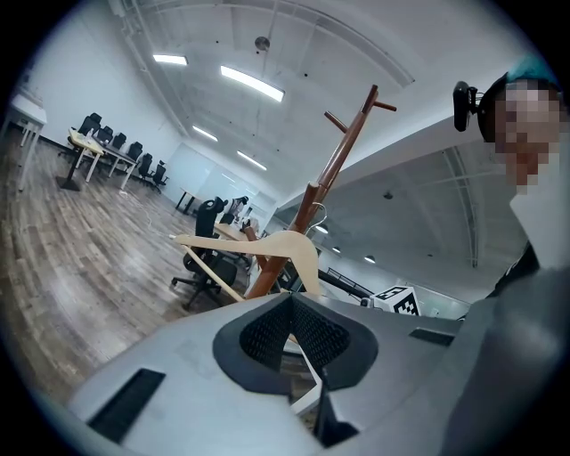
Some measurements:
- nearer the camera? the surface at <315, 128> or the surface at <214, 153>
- the surface at <315, 128>
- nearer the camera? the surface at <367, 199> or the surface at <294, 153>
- the surface at <367, 199>
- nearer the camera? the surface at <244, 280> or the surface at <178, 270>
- the surface at <178, 270>
